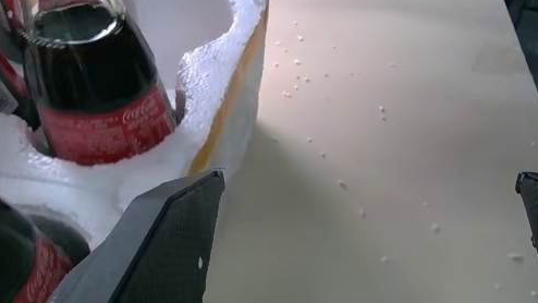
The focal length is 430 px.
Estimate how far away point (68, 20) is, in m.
0.142
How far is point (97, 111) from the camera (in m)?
0.156
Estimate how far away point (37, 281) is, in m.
0.122
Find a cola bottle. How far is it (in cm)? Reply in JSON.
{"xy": [90, 74], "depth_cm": 14.9}
